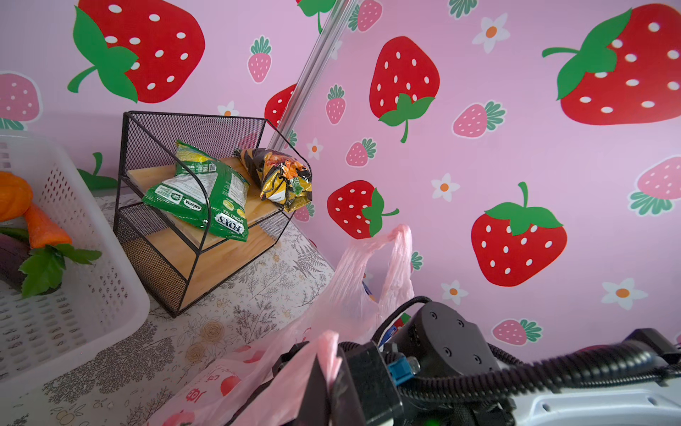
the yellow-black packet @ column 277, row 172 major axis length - 6.4 in.
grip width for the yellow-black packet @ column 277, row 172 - 3.5 in.
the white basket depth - 12.3 in.
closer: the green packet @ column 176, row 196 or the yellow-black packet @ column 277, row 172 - The green packet.
